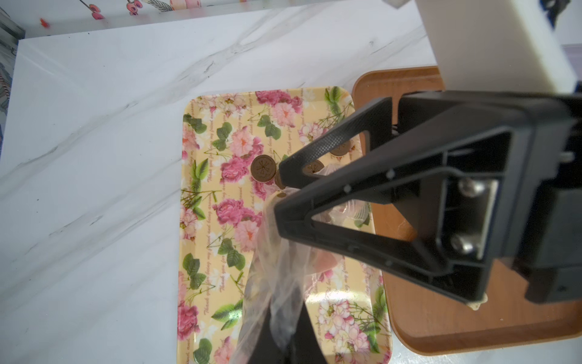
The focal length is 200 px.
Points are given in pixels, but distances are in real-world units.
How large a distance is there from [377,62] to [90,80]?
39.6 cm

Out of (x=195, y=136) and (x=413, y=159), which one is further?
(x=195, y=136)

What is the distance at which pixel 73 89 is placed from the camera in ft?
0.901

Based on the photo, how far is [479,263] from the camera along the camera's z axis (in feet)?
0.222

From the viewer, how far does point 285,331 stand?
0.066 m

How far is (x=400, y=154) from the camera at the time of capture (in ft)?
0.214

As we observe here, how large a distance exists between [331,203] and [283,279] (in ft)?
0.122

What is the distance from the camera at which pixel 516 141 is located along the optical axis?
0.176 ft

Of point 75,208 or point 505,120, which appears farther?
point 75,208

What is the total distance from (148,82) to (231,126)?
0.437ft

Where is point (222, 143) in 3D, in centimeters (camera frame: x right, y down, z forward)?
(-8.3, -4.0, 25.7)

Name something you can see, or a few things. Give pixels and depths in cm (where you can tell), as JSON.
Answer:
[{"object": "clear ziploc bag", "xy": [277, 267]}, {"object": "floral tray", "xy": [205, 283], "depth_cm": 22.3}]

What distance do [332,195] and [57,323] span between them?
0.328 meters

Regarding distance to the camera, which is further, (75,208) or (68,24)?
(68,24)

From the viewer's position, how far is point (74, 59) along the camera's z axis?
28.5cm

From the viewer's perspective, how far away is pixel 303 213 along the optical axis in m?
0.084

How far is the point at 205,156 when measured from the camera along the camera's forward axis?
0.832 ft

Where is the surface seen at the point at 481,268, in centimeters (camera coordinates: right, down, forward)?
(6.6, 2.9, 6.9)
